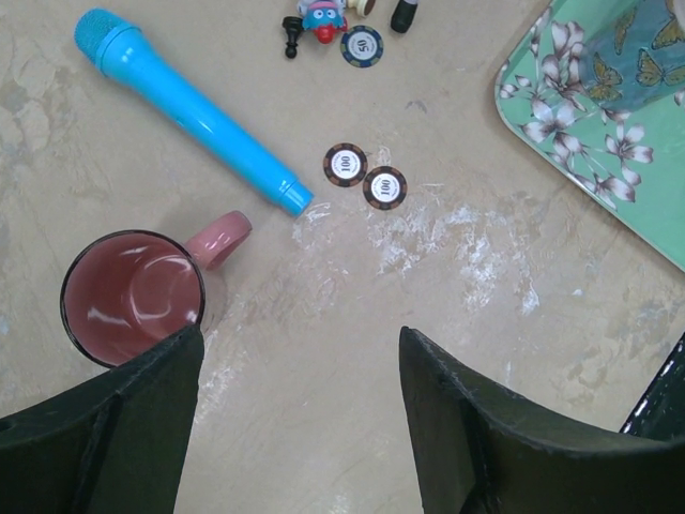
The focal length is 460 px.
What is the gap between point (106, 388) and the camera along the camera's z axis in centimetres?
9.1

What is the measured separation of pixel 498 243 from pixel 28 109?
17.08 inches

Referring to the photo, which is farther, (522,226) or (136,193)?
(522,226)

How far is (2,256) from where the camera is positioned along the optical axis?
0.375 meters

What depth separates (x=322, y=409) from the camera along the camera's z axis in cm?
39.9

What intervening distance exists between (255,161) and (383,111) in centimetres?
13.1

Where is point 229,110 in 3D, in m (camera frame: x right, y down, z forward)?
(-0.101, -0.130, 0.407)

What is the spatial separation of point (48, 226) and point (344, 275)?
0.258m

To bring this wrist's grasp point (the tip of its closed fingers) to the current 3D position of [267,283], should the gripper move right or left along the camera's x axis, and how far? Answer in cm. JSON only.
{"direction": "left", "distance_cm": 5.3}

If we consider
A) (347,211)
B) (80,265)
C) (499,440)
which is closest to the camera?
(499,440)

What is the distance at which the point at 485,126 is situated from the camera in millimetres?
436

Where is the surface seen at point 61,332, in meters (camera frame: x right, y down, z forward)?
(-0.238, 0.064, 0.377)

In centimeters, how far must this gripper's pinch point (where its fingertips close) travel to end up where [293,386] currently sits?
26.6

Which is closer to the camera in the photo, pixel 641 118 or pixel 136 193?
pixel 136 193

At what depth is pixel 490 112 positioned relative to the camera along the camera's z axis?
1.437 feet

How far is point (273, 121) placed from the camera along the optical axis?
1.349ft

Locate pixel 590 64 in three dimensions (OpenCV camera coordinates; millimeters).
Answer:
(227, -176, 429)

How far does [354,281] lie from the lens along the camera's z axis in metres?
0.411

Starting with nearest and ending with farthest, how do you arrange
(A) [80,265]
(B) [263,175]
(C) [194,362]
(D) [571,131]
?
(C) [194,362] → (A) [80,265] → (B) [263,175] → (D) [571,131]

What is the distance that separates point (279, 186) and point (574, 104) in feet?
0.961

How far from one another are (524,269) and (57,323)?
416 mm

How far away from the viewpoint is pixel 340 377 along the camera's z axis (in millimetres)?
403

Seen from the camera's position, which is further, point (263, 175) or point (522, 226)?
point (522, 226)

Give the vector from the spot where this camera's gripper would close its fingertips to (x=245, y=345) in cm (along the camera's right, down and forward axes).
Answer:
(-7.1, 5.1, 24.7)

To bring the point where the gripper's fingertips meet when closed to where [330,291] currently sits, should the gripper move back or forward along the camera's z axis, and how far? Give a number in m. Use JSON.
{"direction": "forward", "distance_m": 0.260}

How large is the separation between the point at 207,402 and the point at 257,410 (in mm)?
44

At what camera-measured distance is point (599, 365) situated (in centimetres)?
43.4
